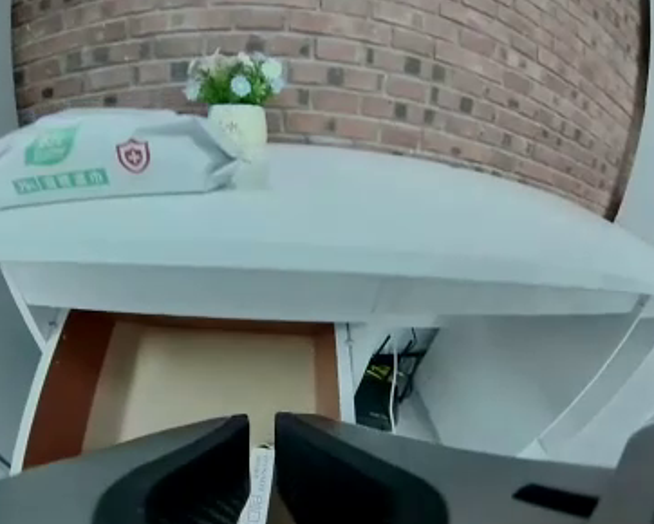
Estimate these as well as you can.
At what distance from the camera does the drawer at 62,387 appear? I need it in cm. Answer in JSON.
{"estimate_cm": 17.9}
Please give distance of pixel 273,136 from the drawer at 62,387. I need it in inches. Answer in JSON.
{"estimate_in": 25.0}
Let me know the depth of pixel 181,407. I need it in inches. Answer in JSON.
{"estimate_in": 10.5}
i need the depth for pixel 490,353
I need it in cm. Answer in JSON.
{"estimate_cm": 67.8}
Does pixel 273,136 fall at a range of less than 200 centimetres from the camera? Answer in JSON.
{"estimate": true}
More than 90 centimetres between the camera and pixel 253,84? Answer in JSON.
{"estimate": false}
